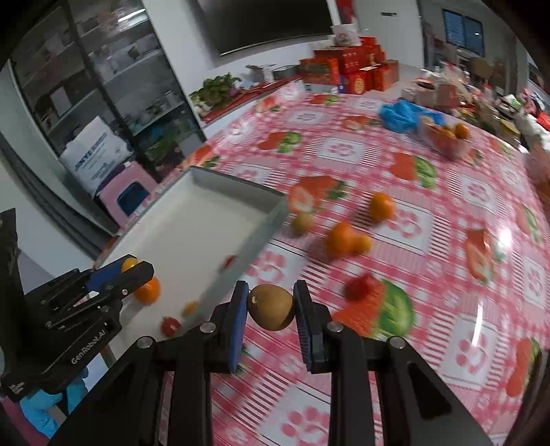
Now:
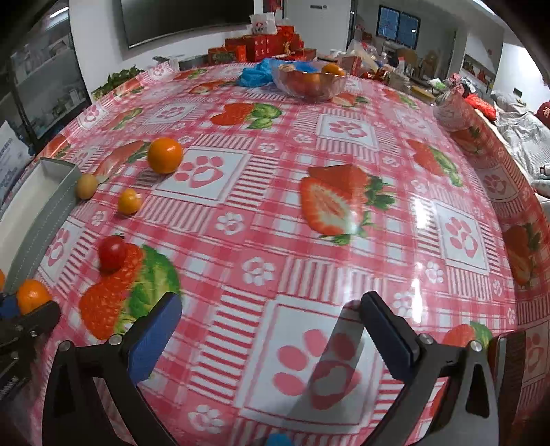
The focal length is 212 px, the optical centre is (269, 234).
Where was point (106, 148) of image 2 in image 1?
[285, 174]
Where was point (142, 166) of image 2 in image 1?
[350, 207]
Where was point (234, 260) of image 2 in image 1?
[440, 293]
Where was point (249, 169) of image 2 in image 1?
[435, 228]
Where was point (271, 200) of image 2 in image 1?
[452, 254]
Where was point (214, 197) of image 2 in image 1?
[421, 248]
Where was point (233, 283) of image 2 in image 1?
[440, 306]
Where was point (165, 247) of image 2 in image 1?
[398, 281]
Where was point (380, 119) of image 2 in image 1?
[493, 178]
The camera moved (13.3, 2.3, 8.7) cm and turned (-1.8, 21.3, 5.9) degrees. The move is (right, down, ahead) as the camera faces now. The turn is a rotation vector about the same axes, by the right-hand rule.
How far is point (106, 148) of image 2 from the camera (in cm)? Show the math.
Match in image 1: (285, 174)
Lens distortion: too large to triangulate
Depth ≈ 22.0 cm
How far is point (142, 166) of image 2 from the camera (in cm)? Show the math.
Match in image 1: (350, 207)
Lens distortion: too large to triangulate
Depth ≈ 18.5 cm
